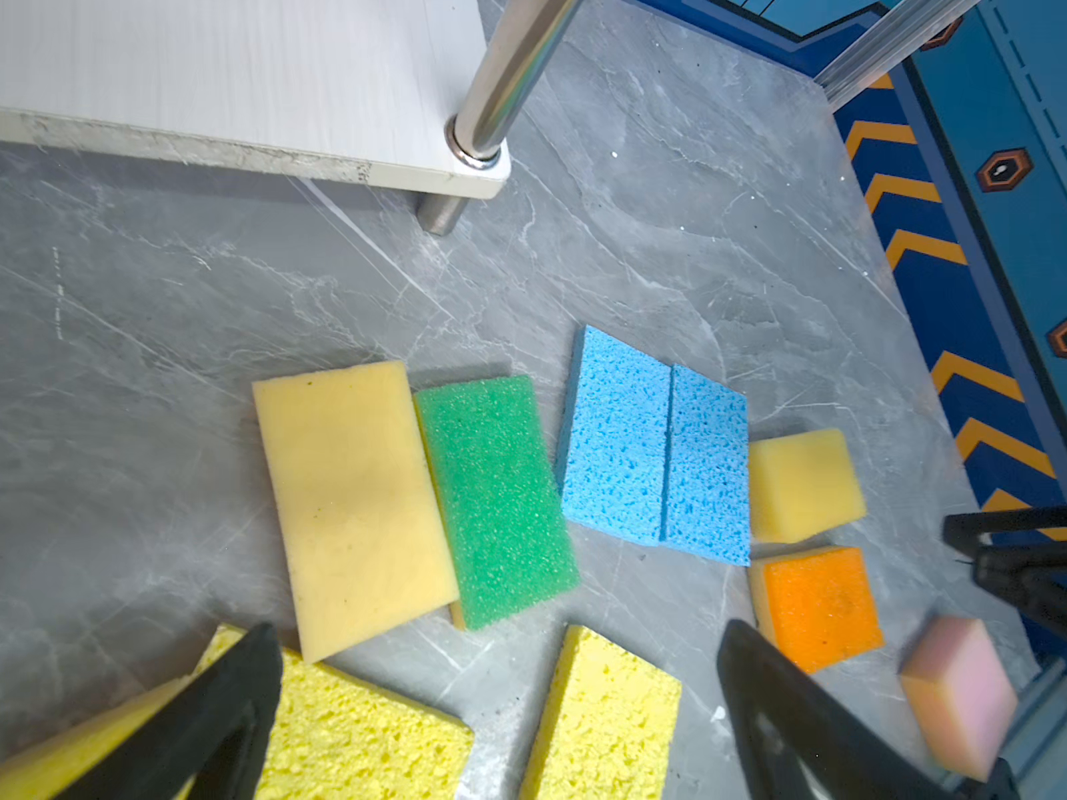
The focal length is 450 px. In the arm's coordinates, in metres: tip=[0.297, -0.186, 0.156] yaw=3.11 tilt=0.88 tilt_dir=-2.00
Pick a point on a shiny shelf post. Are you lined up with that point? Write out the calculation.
Shiny shelf post: at (501, 75)
Where the gripper would land if lowered vertically: (375, 600)
Offset right in the image: about 0.017 m
Offset up in the image: about 0.200 m
Image right, in the arm's axes = (cos(yaw), sin(yaw)) = (cos(3.11), sin(3.11)) = (-1.000, 0.032)
Image up, in the arm's axes = (-sin(yaw), cos(yaw)) = (-0.032, -1.000)
Move = offset right * image right + offset up * image up = 0.017 * (-1.000, 0.032) + 0.200 * (-0.032, -1.000) = (-0.023, -0.199) m
Target = tip + move = (0.297, -0.186) + (-0.023, -0.199) = (0.274, -0.385) m
Distance to move = sqrt((-0.023)^2 + (-0.199)^2) = 0.200 m
Lined up (within 0.02 m)? 0.200 >= 0.02, so no
